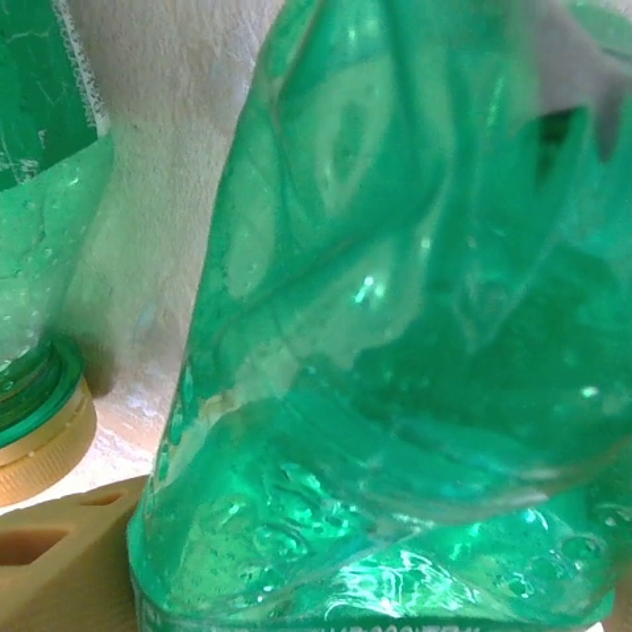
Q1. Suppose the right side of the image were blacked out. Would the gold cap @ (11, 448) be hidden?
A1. no

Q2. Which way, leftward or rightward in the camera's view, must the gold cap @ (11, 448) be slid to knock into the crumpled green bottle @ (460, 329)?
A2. rightward

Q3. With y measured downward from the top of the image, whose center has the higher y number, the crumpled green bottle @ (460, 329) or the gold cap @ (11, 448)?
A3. the gold cap

